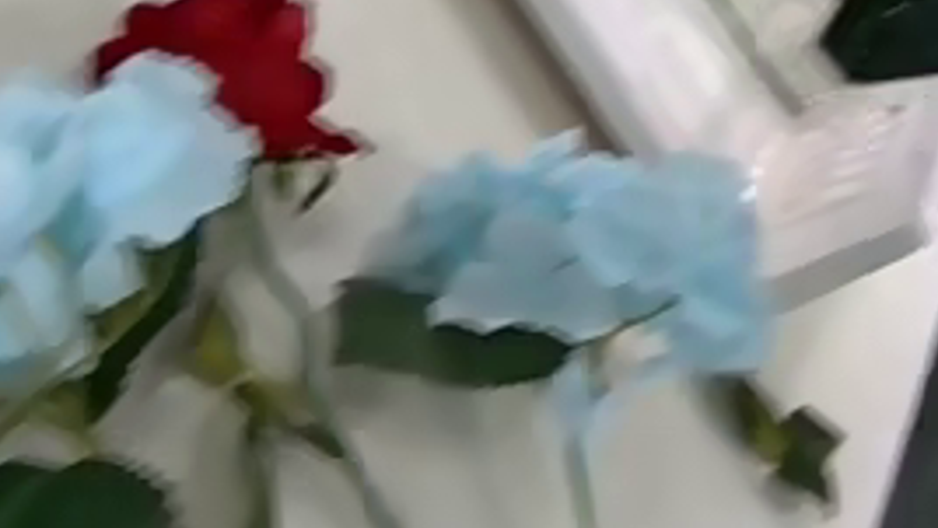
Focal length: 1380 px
If this image were mirrored top-to-bottom, would the bloom at <565, 239> then be to the right or left of the red flower at <257, 43>? -> Right.
If the photo were flipped upside down, which of the bloom at <565, 239> or the stem at <372, 501> would end up nearer the bottom edge? -> The bloom.
If you rotated the image a full 360 degrees, which side of the red flower at <257, 43> would the bloom at <565, 239> be on, right or left? -> Right.
